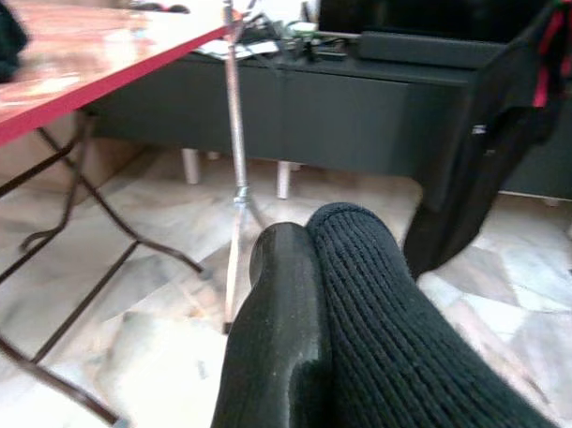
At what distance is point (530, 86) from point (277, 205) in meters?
0.923

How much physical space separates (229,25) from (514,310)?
3.396 feet

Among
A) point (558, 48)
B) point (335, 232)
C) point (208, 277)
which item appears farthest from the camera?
point (208, 277)

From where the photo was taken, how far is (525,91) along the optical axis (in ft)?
2.115

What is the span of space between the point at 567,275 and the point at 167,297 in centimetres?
121.9

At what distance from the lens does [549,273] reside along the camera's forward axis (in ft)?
3.849

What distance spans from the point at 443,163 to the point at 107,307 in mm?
892

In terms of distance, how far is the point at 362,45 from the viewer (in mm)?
1164

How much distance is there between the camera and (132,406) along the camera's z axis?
0.799m

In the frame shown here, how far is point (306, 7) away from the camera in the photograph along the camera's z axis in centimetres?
131.7

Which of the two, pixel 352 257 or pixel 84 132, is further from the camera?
pixel 84 132

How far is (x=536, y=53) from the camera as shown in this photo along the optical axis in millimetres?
630

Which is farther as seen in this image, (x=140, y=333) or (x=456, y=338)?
(x=140, y=333)

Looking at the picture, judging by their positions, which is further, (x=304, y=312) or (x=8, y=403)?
(x=8, y=403)

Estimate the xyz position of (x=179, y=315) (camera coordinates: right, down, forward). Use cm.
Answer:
(-28.1, 26.8, 99.5)

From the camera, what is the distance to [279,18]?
137.5cm

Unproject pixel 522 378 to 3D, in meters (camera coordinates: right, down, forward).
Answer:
(0.560, 0.391, 0.878)

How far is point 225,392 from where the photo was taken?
0.213 feet

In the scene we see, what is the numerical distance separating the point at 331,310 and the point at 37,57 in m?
0.572

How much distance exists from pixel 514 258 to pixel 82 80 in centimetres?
129.6

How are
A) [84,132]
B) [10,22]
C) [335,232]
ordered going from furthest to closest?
[84,132], [10,22], [335,232]

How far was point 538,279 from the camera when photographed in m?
1.148

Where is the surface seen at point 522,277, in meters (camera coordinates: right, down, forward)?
(0.733, 0.198, 1.155)
